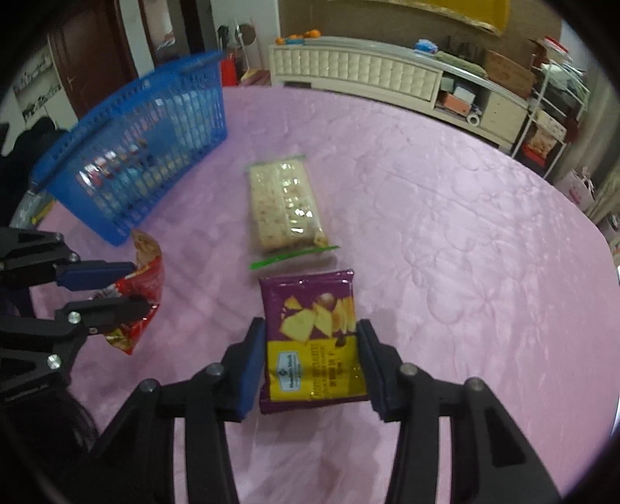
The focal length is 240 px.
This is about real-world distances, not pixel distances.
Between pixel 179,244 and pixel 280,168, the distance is 123 mm.
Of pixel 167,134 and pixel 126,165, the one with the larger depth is pixel 167,134.
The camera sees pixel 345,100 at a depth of 335 mm.
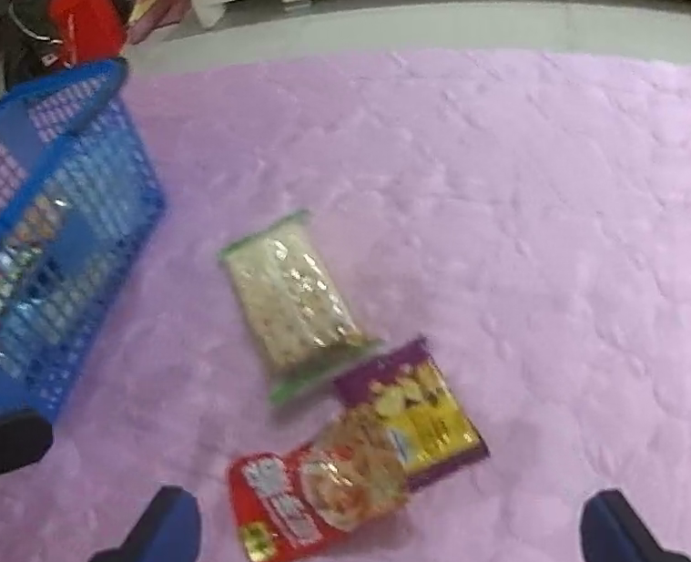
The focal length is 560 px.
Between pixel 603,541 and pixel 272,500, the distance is 183 mm.
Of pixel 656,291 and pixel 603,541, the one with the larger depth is pixel 656,291.
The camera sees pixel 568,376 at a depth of 257 mm.
